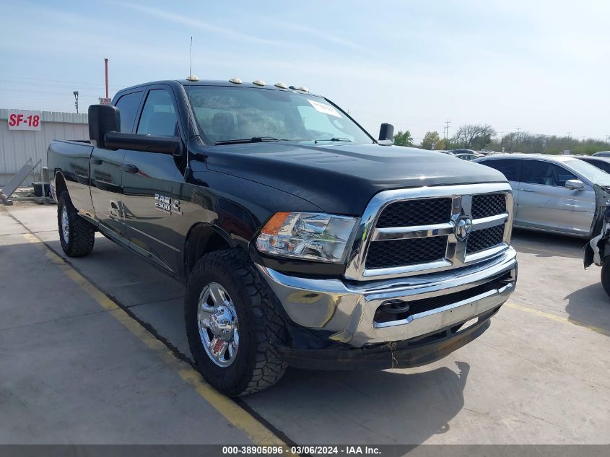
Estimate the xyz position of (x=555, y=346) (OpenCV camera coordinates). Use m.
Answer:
(2.07, 0.97, 4.10)

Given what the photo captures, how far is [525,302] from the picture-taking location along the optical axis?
5262mm

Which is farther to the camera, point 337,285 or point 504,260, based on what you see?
point 504,260

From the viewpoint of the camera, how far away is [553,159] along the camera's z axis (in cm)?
897

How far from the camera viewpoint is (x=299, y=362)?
8.59 feet

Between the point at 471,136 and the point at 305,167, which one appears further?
the point at 471,136

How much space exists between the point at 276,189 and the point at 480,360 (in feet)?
7.14

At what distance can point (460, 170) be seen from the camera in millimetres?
3006

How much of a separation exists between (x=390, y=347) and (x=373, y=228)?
2.21ft

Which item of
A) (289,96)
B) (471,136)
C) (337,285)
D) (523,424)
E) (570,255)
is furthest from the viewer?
(471,136)

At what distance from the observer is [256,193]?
9.18 feet

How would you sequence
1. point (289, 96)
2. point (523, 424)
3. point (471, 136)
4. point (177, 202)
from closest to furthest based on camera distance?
point (523, 424)
point (177, 202)
point (289, 96)
point (471, 136)

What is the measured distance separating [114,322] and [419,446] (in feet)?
9.08

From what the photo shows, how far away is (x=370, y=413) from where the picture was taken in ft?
9.75

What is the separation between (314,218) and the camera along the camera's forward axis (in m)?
2.52

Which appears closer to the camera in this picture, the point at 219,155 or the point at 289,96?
the point at 219,155

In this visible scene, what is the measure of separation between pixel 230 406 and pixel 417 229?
1530 mm

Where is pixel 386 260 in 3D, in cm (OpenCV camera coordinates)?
(43, 17, 261)

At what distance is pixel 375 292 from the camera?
8.12ft

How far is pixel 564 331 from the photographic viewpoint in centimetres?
443

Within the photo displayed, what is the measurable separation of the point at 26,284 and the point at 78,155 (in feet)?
4.94

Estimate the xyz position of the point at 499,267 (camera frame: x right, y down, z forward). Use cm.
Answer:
(123, 25, 314)

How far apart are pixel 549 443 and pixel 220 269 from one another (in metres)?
2.08
